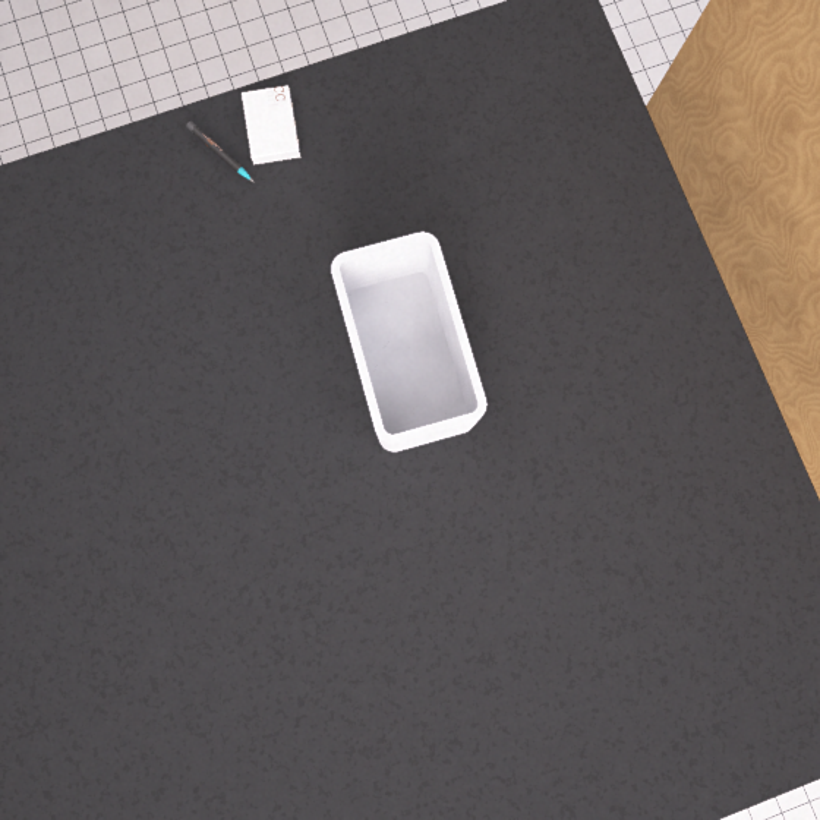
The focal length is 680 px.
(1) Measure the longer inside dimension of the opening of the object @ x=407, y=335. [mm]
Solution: 149 millimetres
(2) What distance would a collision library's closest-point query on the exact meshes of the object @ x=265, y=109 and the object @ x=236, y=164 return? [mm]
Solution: 11 millimetres
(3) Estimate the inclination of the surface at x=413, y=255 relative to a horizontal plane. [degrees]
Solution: 90°
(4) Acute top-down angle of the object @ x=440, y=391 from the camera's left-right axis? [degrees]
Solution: 74°
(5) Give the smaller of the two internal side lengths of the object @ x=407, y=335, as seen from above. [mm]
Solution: 78 millimetres
